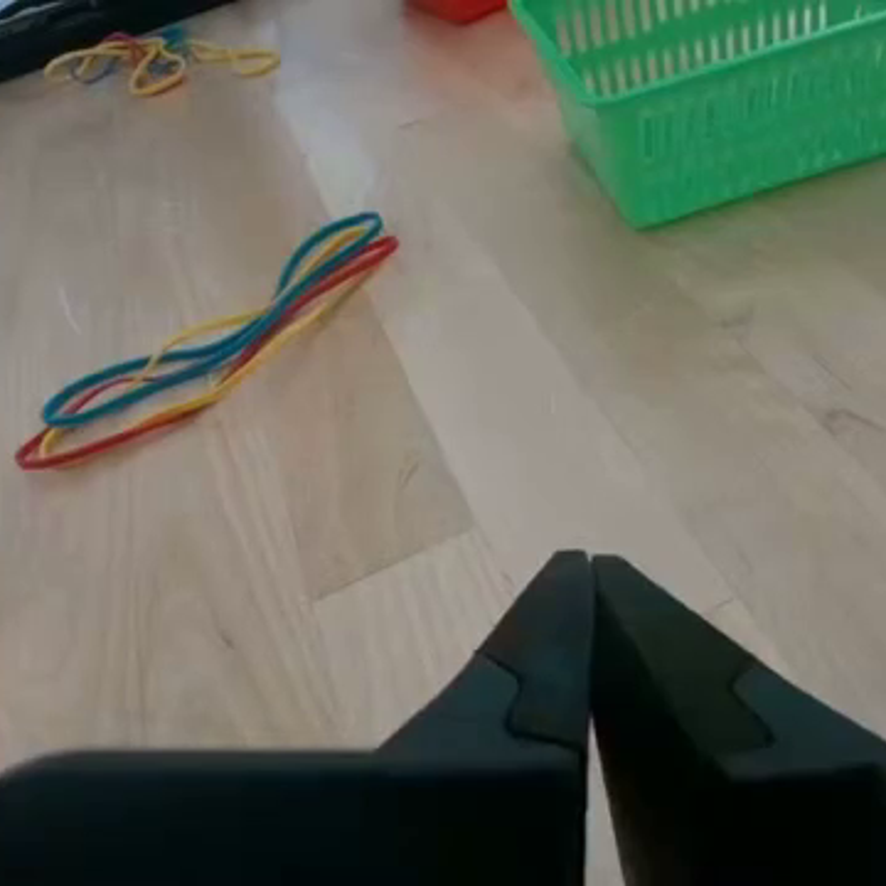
Q1. How far ahead, along the approach direction, is the green basket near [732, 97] from the gripper fingers?
A1. 0.176 m

Q2. Sideways, where's the green basket compared to the fingertips?
A2. 0.055 m right

Q3. In the wrist camera's image, what's the vertical gap between the green basket and the gripper's pointing direction?
A3. 0.071 m up

